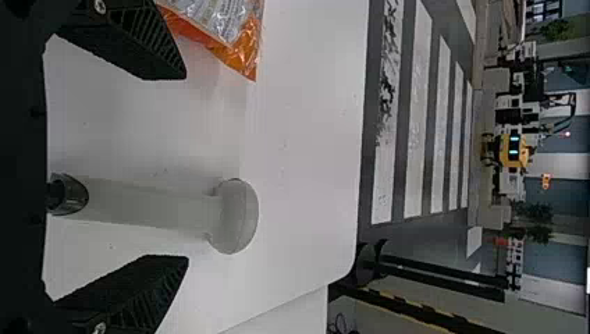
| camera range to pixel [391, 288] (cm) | 228 |
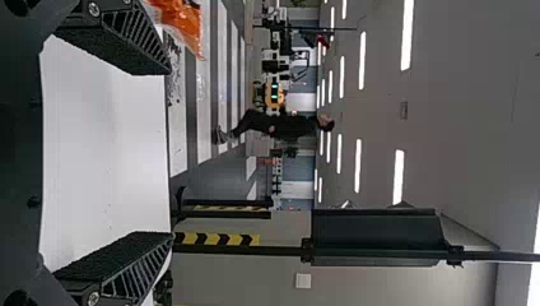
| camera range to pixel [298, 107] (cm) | 1031 |
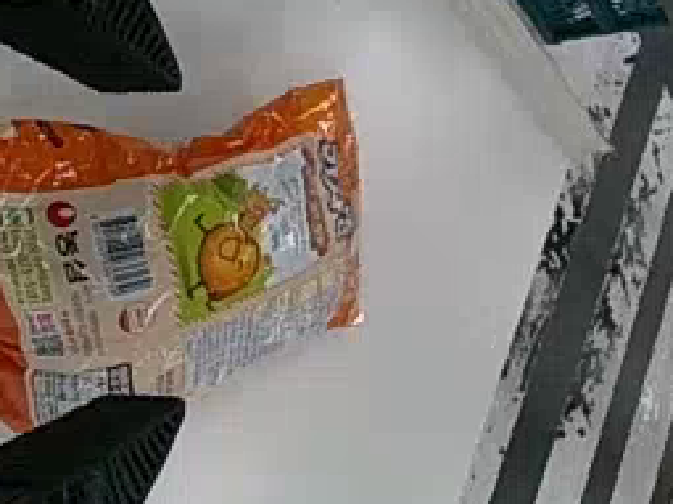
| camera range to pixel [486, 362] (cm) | 56 |
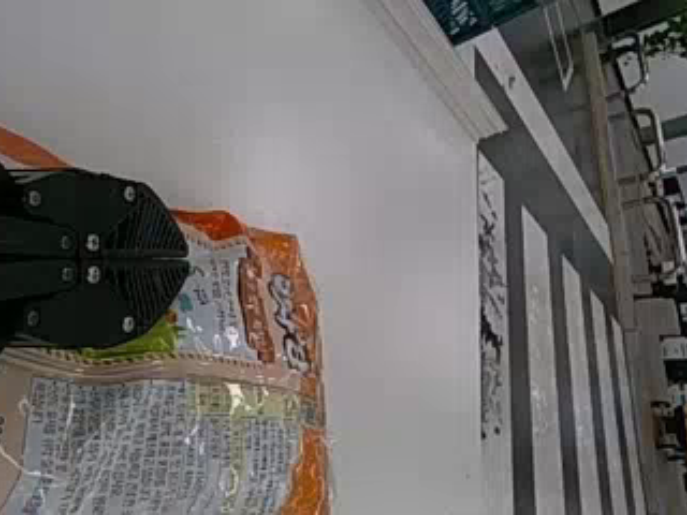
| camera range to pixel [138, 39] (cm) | 25 |
